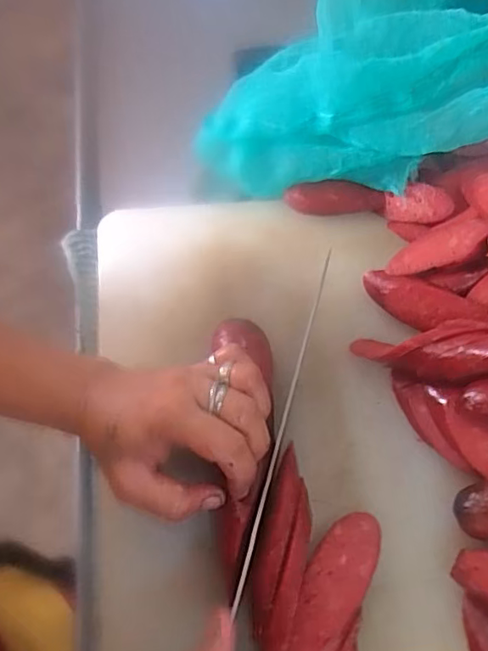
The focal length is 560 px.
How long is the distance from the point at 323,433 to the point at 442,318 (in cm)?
12.4

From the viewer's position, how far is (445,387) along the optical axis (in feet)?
1.246

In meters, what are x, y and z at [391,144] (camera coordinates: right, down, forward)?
(0.119, -0.144, 0.425)

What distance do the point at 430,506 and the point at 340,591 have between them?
0.082 m

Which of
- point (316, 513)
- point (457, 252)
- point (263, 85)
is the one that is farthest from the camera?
point (263, 85)

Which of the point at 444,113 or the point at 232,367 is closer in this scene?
the point at 232,367

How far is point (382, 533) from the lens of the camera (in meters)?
0.346

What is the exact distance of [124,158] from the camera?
177.5cm

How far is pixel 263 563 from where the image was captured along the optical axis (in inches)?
12.26

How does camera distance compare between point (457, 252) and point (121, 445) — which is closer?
point (121, 445)

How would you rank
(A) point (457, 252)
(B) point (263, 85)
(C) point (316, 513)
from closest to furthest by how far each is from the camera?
(C) point (316, 513) → (A) point (457, 252) → (B) point (263, 85)

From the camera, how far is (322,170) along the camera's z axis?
1.504 ft

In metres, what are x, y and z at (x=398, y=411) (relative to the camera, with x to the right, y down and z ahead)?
(0.113, 0.062, 0.390)

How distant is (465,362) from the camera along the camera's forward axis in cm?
35.5

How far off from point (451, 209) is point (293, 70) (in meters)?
0.175

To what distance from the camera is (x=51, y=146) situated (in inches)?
69.43

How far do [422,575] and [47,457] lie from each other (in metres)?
0.994

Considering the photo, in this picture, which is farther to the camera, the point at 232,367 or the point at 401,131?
the point at 401,131

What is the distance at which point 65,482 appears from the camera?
1.200 metres

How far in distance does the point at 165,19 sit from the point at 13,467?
0.993m

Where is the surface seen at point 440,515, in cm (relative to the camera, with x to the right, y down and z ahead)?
(13.0, 12.4, 35.0)

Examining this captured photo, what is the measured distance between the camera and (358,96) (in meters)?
0.413

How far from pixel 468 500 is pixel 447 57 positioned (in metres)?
0.343
